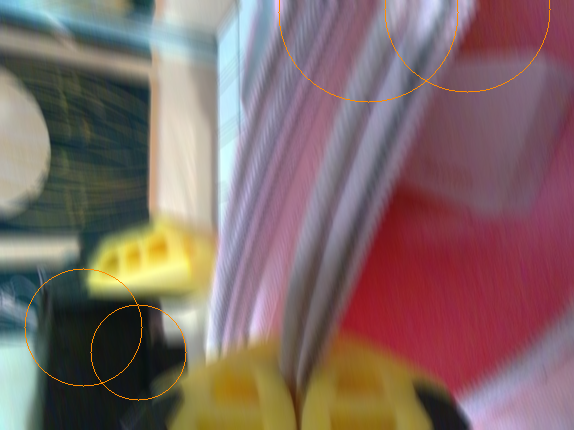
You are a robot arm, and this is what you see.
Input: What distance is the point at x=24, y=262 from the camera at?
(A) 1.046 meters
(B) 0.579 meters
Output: (B) 0.579 meters
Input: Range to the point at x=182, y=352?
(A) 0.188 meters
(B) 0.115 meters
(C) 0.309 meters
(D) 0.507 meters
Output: (A) 0.188 meters
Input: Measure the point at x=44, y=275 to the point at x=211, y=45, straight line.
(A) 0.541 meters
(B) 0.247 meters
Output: (A) 0.541 meters
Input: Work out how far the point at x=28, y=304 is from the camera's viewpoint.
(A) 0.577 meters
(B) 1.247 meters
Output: (A) 0.577 meters
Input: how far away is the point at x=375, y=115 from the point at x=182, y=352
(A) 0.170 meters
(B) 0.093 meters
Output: (A) 0.170 meters
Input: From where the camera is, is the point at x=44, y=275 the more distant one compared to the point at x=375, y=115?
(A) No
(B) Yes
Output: (B) Yes
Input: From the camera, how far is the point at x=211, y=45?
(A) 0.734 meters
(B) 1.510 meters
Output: (A) 0.734 meters
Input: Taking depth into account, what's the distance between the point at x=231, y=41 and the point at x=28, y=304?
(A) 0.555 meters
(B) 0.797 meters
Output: (A) 0.555 meters
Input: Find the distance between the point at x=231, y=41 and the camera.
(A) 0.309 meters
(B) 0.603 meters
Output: (B) 0.603 meters
